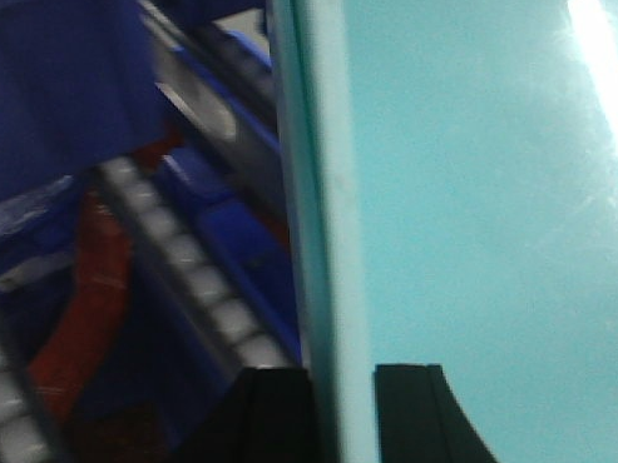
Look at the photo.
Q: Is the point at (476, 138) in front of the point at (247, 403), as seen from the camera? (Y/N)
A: N
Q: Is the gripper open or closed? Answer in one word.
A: Open
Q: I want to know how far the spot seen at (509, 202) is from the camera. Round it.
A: about 19 cm
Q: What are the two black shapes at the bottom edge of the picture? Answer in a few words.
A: The gripper's fingers
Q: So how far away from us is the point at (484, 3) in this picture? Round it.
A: about 18 cm
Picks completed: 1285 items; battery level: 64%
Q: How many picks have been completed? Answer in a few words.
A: 1285 items
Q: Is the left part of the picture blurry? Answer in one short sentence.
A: Yes, the left part is blurry.
